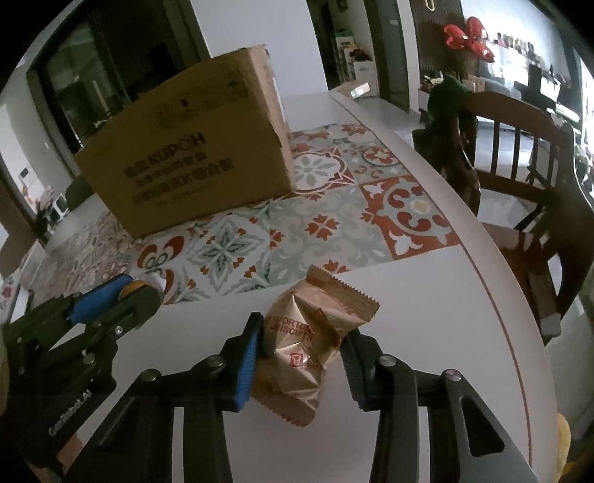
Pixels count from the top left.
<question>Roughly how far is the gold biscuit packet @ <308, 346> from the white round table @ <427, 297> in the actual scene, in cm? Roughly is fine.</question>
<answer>My estimate is 9 cm.</answer>
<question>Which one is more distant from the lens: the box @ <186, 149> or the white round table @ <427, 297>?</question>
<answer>The farther one is the box.</answer>
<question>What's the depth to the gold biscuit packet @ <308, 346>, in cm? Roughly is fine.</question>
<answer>It's 10 cm away.</answer>
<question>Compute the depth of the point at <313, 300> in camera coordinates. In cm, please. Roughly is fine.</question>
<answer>About 10 cm.</answer>
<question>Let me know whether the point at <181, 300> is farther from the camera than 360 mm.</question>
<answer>no</answer>
